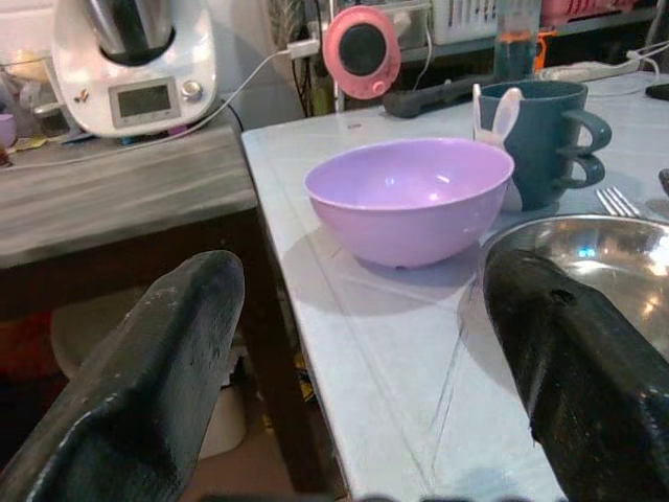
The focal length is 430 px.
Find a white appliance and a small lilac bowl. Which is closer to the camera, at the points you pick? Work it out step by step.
White appliance: pixel (136, 60), depth ≈ 77.3 cm
Small lilac bowl: pixel (384, 209), depth ≈ 24.0 cm
Compare the depths: 24.0 < 77.3
Closer to the camera: small lilac bowl
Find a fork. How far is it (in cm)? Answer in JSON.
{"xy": [619, 206], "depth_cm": 33.0}
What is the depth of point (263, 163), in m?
0.574
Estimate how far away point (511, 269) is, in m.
0.088
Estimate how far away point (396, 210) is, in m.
0.239
